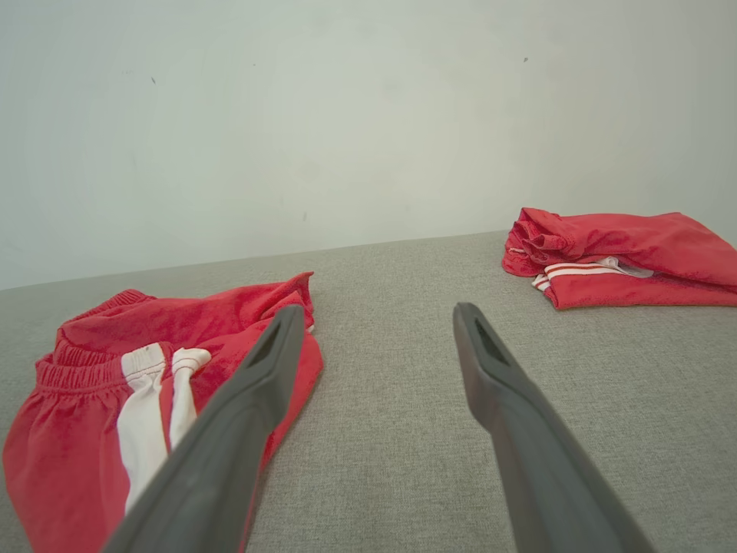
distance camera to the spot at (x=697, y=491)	16.6 cm
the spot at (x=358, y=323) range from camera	32.1 cm
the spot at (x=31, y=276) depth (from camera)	77.6 cm
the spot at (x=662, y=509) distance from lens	16.2 cm
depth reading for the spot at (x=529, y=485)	6.3 cm
